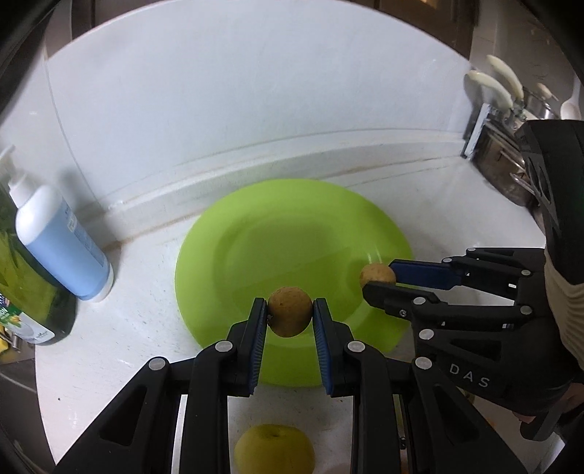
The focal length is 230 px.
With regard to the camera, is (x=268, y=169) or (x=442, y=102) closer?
(x=268, y=169)

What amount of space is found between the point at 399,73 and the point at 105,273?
1.446 ft

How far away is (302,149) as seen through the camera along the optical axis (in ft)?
0.845

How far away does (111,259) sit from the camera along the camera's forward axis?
208 millimetres

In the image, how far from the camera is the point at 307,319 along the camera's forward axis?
113mm

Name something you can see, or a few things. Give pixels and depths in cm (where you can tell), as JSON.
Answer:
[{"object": "yellow-green fruit", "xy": [274, 450]}, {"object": "lime-green plate", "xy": [292, 233], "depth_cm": 22.6}, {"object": "small brown round fruit", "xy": [290, 316], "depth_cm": 11.0}, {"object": "blue soap pump bottle", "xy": [58, 241]}]

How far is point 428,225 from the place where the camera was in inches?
9.77

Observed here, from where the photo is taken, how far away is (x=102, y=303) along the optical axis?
0.173 metres

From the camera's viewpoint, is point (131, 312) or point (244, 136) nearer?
point (131, 312)

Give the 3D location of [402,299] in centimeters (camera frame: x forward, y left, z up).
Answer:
(11.6, -6.6, -3.0)

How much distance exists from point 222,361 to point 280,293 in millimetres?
52

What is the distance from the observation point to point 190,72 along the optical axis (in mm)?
143

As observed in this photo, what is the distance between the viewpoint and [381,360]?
0.068m

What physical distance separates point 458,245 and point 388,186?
13.1cm

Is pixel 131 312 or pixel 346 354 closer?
pixel 346 354

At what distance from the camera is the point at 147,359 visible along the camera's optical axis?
146 mm

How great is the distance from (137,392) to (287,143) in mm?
270

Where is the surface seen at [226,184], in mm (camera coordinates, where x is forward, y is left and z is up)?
(243, 72, 72)
